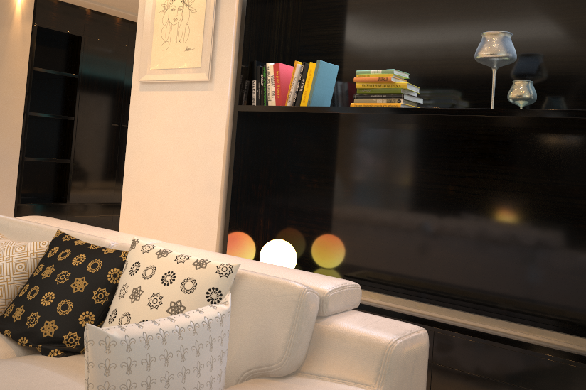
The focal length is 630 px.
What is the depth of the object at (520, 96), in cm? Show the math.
Endpoints: (507, 95), (536, 94)
True span: about 13.3 cm
Span in pixels = sqrt((536 - 507)^2 + (95 - 94)^2) = 29 px
Depth = focal length * true span / span in pixels = 630 * 13.3 / 29 = 288.9 cm
